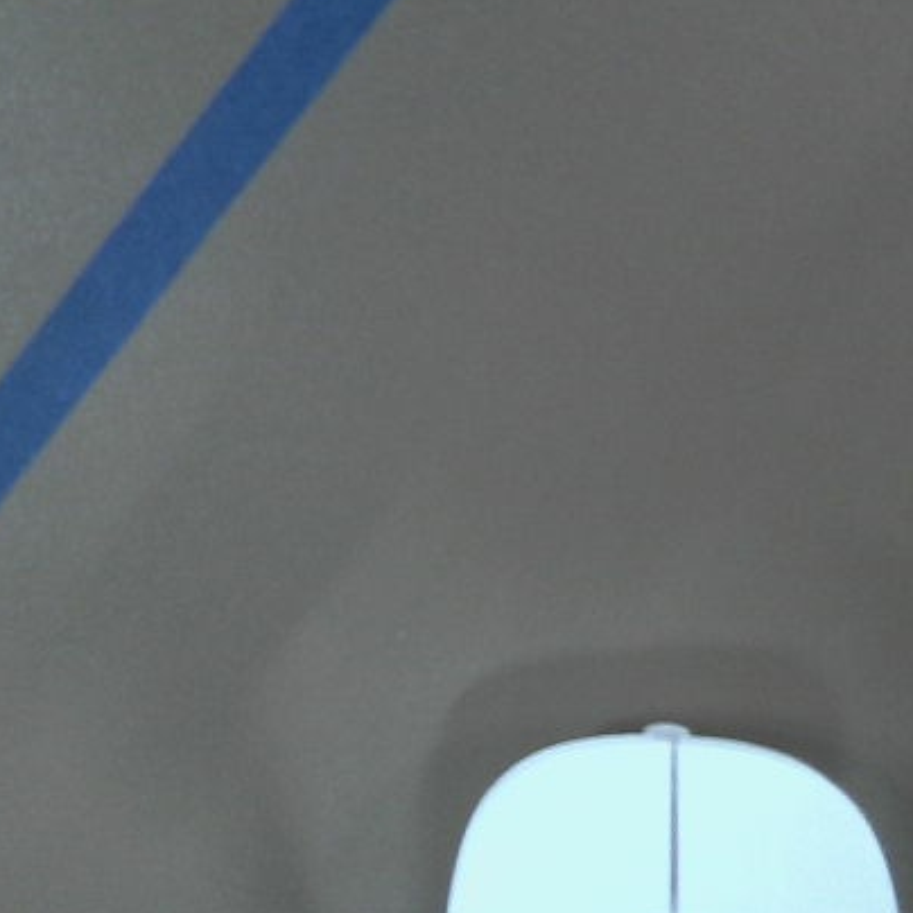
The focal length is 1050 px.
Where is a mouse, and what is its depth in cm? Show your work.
Location: (663, 866)
Endpoints: (455, 867), (887, 867)
Span in the image = 887 − 455 = 432 px
Actual span ≈ 5.7 cm
Depth = focal length × actual span / span in the image = 1050 × 5.7 / 432 = 13.9 cm
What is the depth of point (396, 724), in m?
0.16
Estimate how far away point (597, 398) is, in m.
0.15
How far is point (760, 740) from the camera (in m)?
0.15
